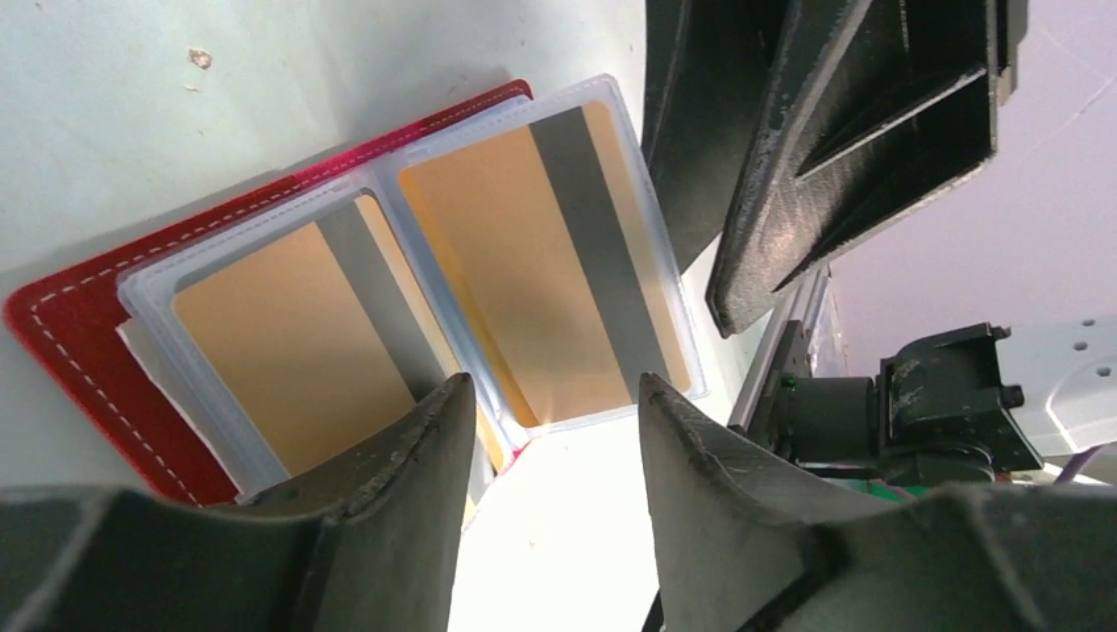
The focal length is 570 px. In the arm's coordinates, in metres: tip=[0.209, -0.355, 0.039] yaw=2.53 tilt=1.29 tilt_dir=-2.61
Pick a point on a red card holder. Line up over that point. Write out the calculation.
Red card holder: at (63, 312)
Going straight down, the gripper lands at: (515, 387)
Error right in the image ≈ -0.096 m
Error up in the image ≈ 0.007 m
Image right, in the arm's axes = (cos(yaw), sin(yaw)) = (cos(2.53), sin(2.53)) = (-0.819, 0.574)
Image up, in the arm's axes = (-sin(yaw), cos(yaw)) = (-0.574, -0.819)
Move = error right · image right + error up · image up = -0.096 · (-0.819, 0.574) + 0.007 · (-0.574, -0.819) = (0.075, -0.061) m
New position = tip + move = (0.209, -0.355) + (0.075, -0.061) = (0.284, -0.416) m
Distance to move = √(0.075² + (-0.061)²) = 0.097 m
Already lined up (within 0.02 m)? 0.097 ≥ 0.02, so no
